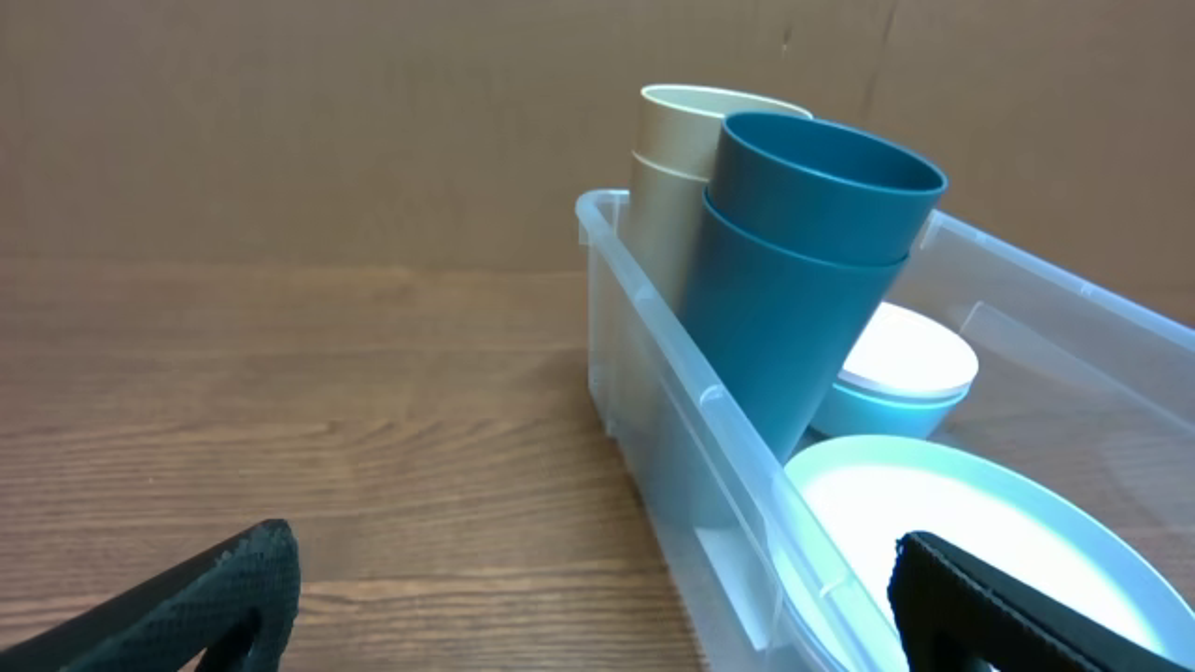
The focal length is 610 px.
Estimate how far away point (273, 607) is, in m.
0.088
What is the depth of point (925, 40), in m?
0.573
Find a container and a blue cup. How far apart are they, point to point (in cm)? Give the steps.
Container: at (1076, 413), depth ~ 35.1 cm
Blue cup: at (818, 187), depth ~ 21.1 cm
Gap in the image plane ~ 22.4 cm
Depth gap = 35.1 - 21.1 = 14.0 cm
Straight-line distance = sqrt(gap in the image plane**2 + depth gap**2) = sqrt(22.4**2 + 14.0**2) = 26.4 cm
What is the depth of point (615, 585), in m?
0.296
